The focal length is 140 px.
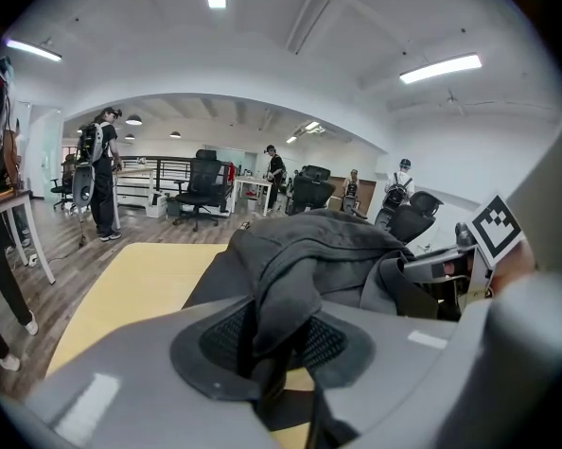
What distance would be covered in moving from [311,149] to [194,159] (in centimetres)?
430.3

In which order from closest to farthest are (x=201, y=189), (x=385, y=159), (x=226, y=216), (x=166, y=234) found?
(x=166, y=234)
(x=201, y=189)
(x=226, y=216)
(x=385, y=159)

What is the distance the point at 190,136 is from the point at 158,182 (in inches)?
123.36

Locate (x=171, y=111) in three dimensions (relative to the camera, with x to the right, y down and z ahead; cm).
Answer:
(-372.3, -399.5, 335.4)

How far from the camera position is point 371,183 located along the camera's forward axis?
11.928ft

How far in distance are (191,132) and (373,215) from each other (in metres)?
6.227

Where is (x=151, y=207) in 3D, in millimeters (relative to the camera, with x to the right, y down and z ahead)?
(-1998, -277, 1722)

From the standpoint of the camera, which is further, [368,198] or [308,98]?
[368,198]

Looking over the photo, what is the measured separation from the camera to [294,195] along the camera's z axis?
187.3 cm

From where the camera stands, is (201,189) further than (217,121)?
No

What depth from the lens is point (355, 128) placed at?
2.451 m

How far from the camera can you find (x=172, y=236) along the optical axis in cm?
148.5

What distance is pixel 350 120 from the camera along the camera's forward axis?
7.807 ft

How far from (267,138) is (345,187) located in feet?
10.235

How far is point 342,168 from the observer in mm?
4765

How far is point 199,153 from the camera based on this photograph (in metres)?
1.906

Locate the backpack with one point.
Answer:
[326,243]

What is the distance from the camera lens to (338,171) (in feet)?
16.087
